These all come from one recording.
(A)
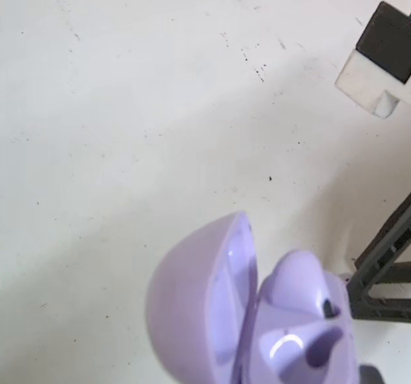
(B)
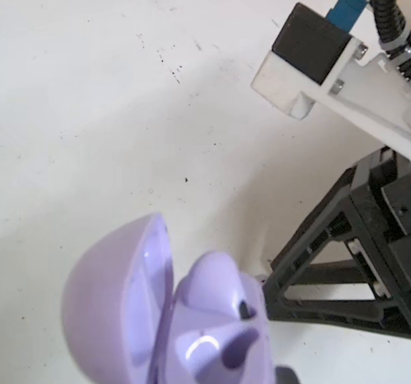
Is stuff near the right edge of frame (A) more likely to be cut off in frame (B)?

no

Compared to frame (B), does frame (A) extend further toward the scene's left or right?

left

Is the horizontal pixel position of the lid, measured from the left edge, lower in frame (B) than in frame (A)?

yes

